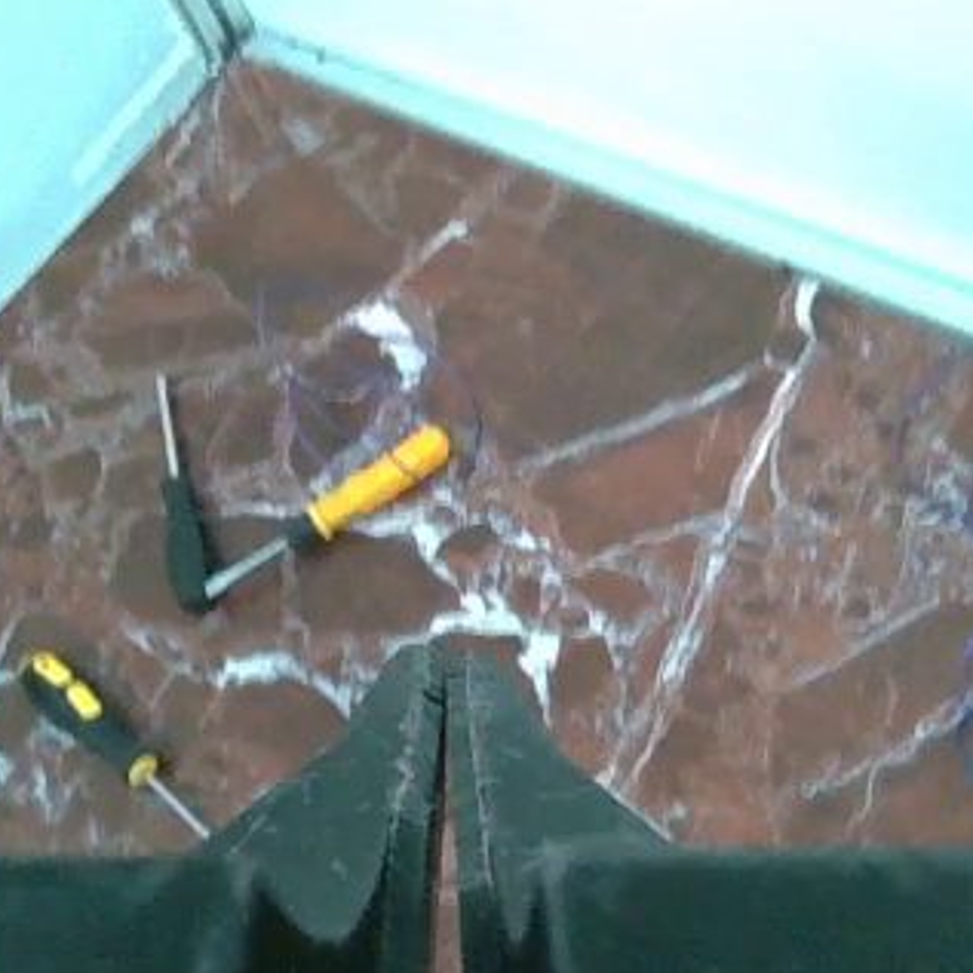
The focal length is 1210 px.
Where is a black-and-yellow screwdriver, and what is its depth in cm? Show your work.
Pixel: (425, 452)
Edges: (210, 595), (448, 436)
Size in pixels = √((448 - 210)² + (595 - 436)²) = 286 px
Actual size ≈ 13.2 cm
Depth = focal length · actual size / size in pixels = 1210 · 13.2 / 286 = 55.8 cm
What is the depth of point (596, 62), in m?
0.581
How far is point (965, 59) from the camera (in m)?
0.437
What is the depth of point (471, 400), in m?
0.580
